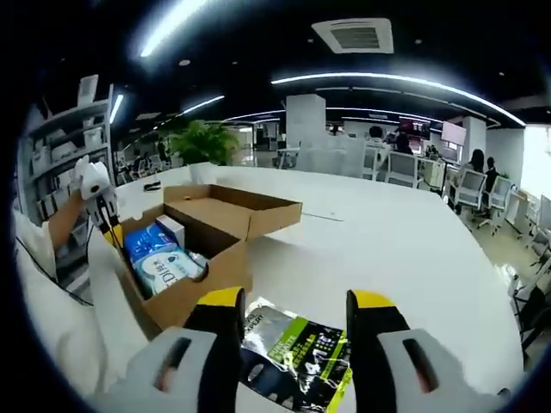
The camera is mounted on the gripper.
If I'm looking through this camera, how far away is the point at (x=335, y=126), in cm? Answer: 471.4
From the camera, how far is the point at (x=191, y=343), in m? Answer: 0.050
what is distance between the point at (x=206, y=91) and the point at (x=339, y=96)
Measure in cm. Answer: 364.8
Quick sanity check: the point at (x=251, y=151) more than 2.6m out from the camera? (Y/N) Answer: Y
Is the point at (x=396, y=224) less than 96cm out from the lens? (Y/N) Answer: Y
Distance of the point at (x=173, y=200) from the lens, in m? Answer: 0.383
